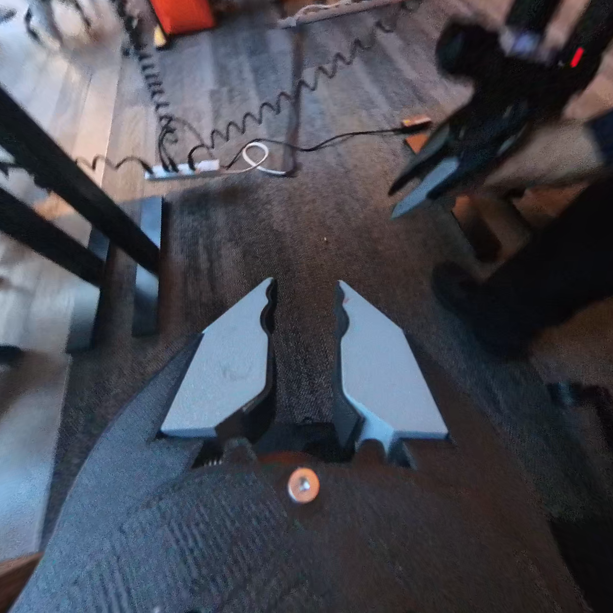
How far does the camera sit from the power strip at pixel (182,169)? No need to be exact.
93 centimetres.

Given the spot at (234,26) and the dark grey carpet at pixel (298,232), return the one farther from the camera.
The spot at (234,26).

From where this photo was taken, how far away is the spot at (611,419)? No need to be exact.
44 centimetres.

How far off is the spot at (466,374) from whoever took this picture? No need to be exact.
66 centimetres.

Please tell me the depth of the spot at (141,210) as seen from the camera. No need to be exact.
98 centimetres.

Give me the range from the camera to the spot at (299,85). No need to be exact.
125 centimetres.

